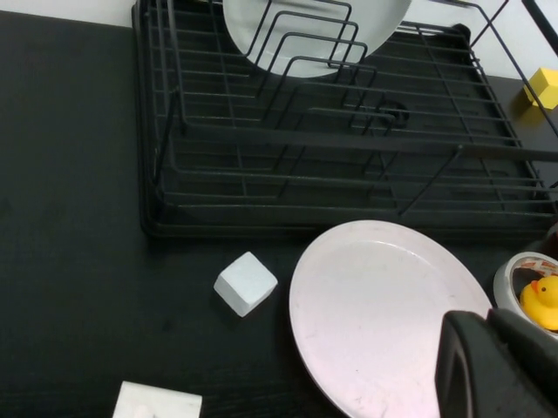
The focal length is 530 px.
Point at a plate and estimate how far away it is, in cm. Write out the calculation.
Location: (378, 17)
Endpoints: (231, 37), (388, 37)
Apparent size = 388 - 231 = 157 px
Actual size ≈ 16.7 cm
Depth = focal length × actual size / apparent size = 530 × 16.7 / 157 = 56.4 cm
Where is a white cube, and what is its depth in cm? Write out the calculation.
Location: (245, 283)
Endpoints: (225, 301), (263, 266)
Apparent size = √((263 - 225)² + (301 - 266)²) = 52 px
Actual size ≈ 4.2 cm
Depth = focal length × actual size / apparent size = 530 × 4.2 / 52 = 42.8 cm
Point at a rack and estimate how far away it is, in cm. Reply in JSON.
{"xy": [220, 156], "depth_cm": 50.7}
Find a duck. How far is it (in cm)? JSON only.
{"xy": [539, 295], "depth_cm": 49.0}
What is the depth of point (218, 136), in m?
0.35
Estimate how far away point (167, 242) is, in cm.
44.5
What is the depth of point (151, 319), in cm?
40.2
